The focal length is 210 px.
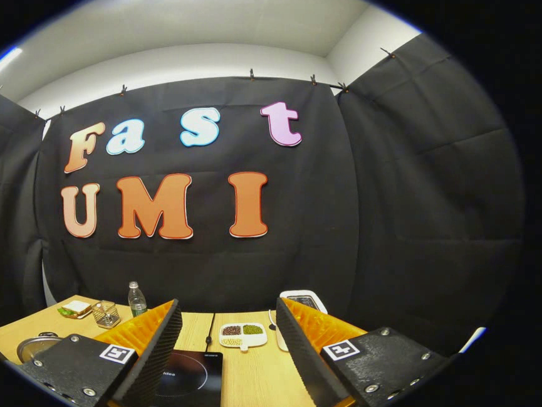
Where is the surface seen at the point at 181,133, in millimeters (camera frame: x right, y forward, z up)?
(-393, 800, 373)

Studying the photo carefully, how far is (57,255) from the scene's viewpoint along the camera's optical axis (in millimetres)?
555

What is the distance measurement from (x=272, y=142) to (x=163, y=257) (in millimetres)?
762

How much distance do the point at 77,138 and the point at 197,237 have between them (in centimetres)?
96.3

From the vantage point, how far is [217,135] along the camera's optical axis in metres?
0.838

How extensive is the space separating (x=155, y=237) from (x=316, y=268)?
74.5cm

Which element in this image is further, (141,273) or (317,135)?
(317,135)

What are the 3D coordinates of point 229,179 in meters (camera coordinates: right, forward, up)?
(-0.172, 0.828, 0.119)

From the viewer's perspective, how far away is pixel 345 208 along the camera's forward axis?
0.934 m

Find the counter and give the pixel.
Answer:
[255,391]

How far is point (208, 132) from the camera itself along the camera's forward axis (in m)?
0.830

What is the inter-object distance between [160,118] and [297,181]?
74.5cm

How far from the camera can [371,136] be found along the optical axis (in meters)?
0.874

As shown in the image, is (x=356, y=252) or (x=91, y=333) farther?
(x=356, y=252)

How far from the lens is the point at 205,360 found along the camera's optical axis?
0.338 metres

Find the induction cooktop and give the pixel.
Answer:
(190, 381)

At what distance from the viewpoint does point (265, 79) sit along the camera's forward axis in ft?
3.079

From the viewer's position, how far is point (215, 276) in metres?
0.776

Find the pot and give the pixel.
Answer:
(36, 346)
